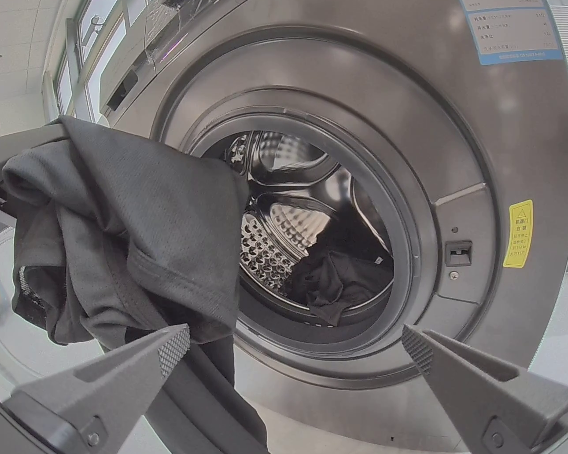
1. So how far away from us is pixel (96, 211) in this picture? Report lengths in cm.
10.6 centimetres
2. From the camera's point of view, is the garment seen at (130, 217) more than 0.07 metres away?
Yep
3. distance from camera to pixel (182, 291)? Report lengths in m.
0.104 metres
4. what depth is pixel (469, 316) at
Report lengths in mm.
167 millimetres
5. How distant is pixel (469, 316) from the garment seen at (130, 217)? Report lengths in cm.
26.9 centimetres
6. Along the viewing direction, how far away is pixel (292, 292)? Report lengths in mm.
418 millimetres
